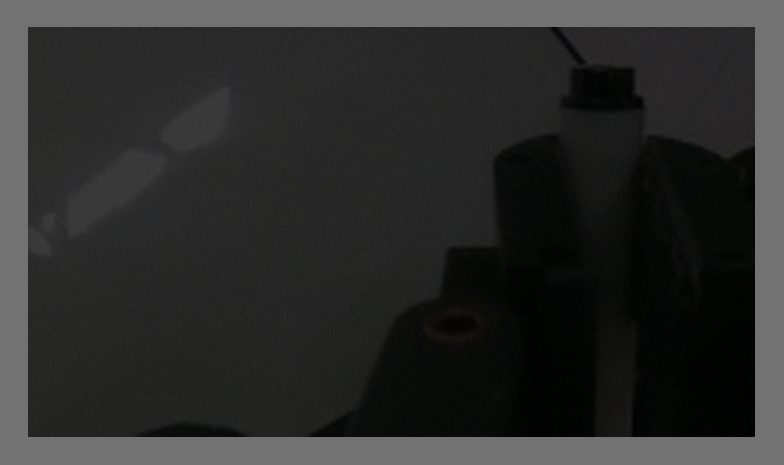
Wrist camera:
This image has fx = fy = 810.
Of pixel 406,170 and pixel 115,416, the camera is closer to pixel 115,416.
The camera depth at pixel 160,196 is 198mm.
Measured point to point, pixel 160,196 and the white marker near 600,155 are 122mm apart.
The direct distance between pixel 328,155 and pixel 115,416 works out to 83mm.
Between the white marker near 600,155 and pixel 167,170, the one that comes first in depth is the white marker near 600,155.
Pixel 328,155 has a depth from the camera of 221mm.
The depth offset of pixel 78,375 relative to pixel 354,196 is -43mm.
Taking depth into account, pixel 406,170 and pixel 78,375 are 98mm apart.
